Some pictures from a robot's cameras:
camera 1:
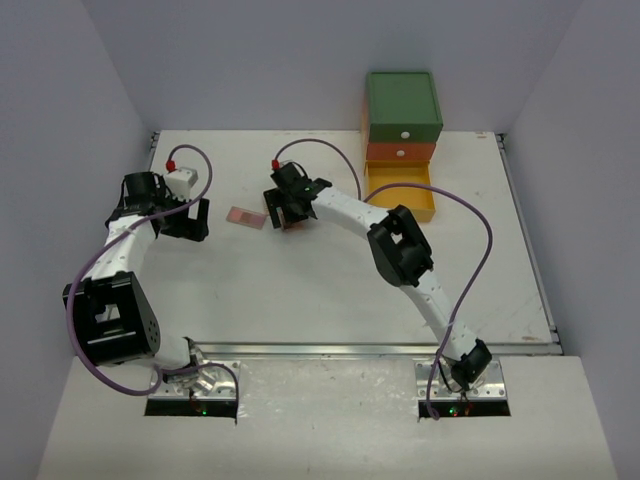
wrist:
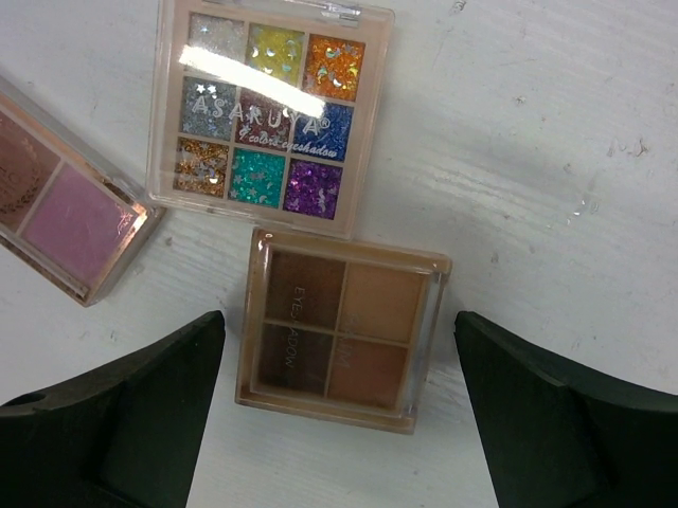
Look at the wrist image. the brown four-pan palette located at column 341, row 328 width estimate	2.7 in
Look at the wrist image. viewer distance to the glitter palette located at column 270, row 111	5.2 in
